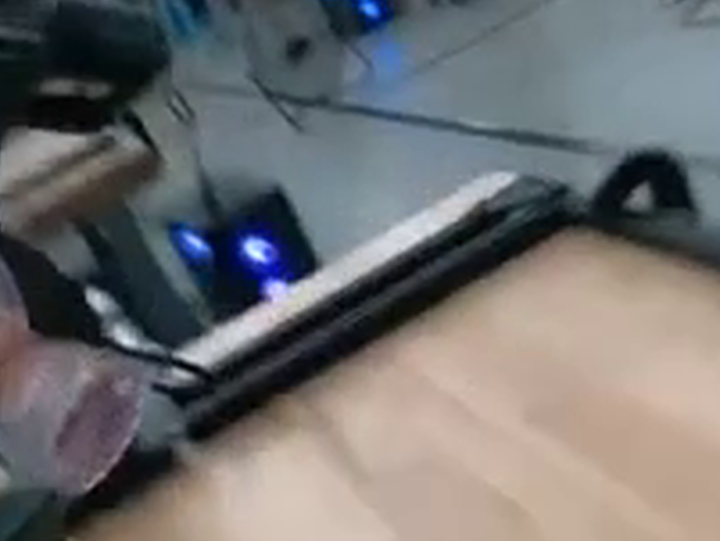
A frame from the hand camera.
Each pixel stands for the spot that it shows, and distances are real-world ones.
Question: Distance between the spot at (628, 37) and the spot at (431, 55) please
Round it.
Answer: 97 centimetres.

Question: Okay, the spot at (485, 467) versus the spot at (431, 55): which one's closer to the camera?
Answer: The spot at (485, 467).

Question: Which is at less depth: the spot at (34, 44) or the spot at (660, 528)?
Answer: The spot at (34, 44).

Question: How far away from the viewer does the spot at (628, 37) sit? Round it.
Answer: 441 centimetres.

Question: From the camera, how far is the spot at (84, 377)? Round it.
Answer: 29 centimetres.

Question: In the actual world, the spot at (660, 528) is how far from the spot at (327, 73)? Round it.
Answer: 478 centimetres.

Question: Measure the straight-line distance from the spot at (485, 467) to the spot at (34, 44). Round it.
Answer: 32 centimetres.

Question: Work out how far the spot at (327, 73) is from the camera's viewpoint. Round it.
Answer: 516 centimetres.

